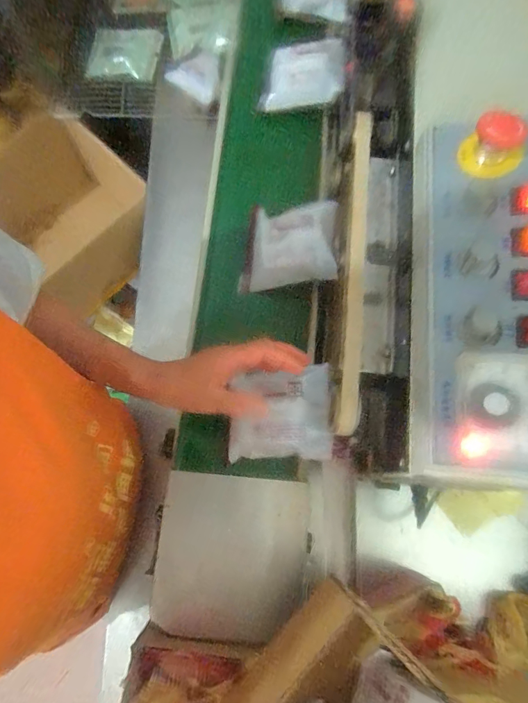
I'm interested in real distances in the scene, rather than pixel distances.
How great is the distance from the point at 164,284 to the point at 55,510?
1.605 ft

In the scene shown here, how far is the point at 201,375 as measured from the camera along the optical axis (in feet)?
1.121

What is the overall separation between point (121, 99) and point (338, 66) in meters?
0.455

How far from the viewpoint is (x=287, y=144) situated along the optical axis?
58.7 cm

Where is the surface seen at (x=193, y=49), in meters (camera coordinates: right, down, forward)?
(-0.135, -0.565, 0.789)

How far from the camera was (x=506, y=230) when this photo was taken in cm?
33.6

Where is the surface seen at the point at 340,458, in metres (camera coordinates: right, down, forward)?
(0.075, 0.107, 0.391)

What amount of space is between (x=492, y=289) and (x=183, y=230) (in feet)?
1.707

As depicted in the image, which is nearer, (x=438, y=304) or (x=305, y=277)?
(x=438, y=304)

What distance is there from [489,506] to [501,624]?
0.148 metres

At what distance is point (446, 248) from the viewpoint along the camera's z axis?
33.6 cm

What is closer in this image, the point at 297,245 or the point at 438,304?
the point at 438,304

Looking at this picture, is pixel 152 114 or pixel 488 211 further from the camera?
pixel 152 114

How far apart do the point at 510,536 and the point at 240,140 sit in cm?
70.0

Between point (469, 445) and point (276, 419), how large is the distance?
0.176 meters

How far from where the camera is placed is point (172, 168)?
0.751 meters

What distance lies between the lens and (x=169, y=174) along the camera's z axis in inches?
29.45

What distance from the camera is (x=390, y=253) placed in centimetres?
40.8

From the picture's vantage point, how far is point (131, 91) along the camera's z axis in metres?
0.783

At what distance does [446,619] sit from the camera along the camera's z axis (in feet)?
1.410

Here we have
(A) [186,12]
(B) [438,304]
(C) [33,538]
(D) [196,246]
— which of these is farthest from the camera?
(A) [186,12]

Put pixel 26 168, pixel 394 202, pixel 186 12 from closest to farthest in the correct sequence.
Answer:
pixel 394 202 → pixel 186 12 → pixel 26 168

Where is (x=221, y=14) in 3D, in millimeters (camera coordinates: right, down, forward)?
(-82, -623, 786)
